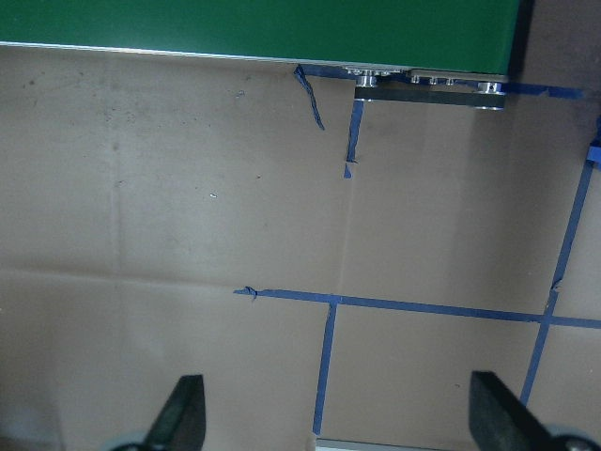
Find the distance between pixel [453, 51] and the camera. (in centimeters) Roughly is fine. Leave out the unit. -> 35
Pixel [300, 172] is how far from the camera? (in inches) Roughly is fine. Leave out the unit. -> 18
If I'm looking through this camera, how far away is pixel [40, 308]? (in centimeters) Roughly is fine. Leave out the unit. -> 51
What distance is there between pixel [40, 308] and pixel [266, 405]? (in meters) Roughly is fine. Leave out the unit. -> 0.29
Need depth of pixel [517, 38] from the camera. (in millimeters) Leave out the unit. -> 410
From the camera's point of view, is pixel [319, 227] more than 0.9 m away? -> nope
